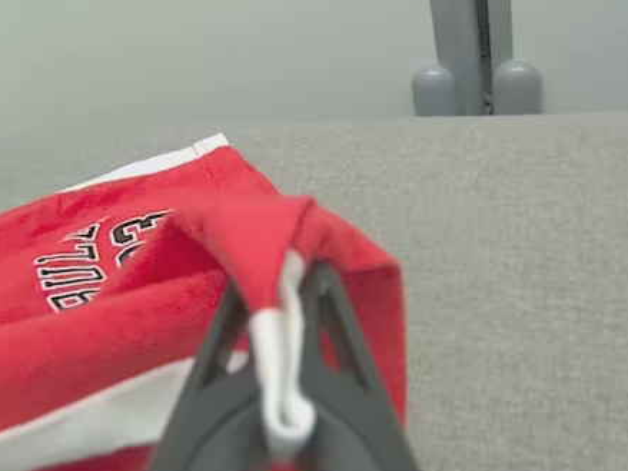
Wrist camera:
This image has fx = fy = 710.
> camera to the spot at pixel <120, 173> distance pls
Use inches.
14.0 inches.
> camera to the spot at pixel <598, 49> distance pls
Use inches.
22.9 inches.
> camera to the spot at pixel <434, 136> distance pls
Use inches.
13.6 inches.
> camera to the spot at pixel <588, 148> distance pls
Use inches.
12.2 inches.
